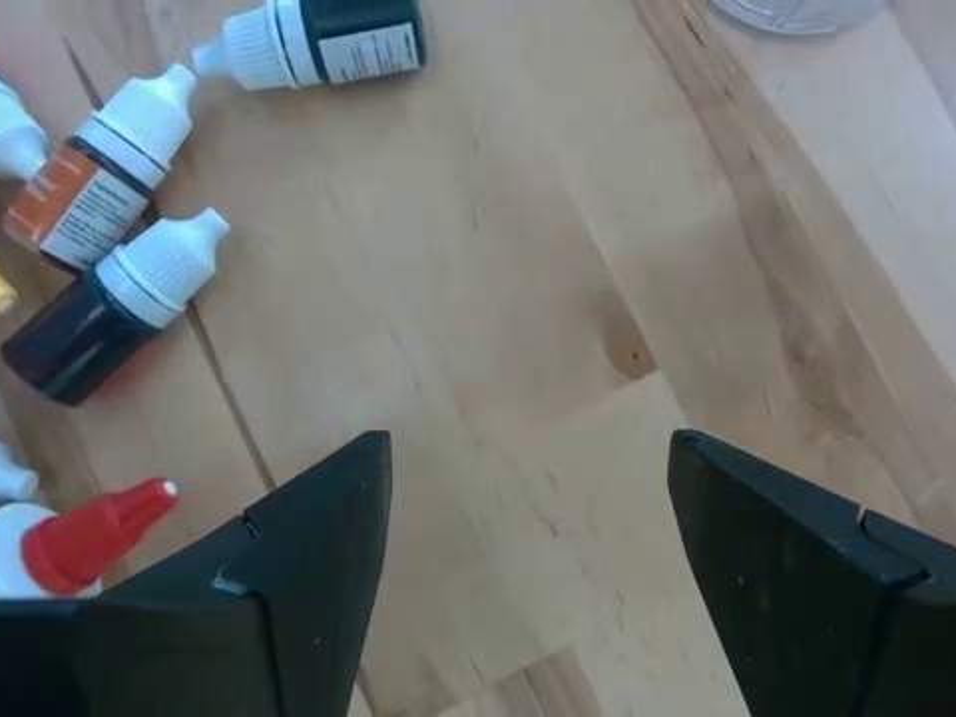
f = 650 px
Which border of the frame, left or right, lies nearest the red-tipped bottle @ 18,554?
(a) left
(b) right
a
Suppose a caption reads 'the white cap @ 166,263 appears on the right side of the red-tipped bottle @ 18,554'. Is the caption in error?
(a) no
(b) yes
a
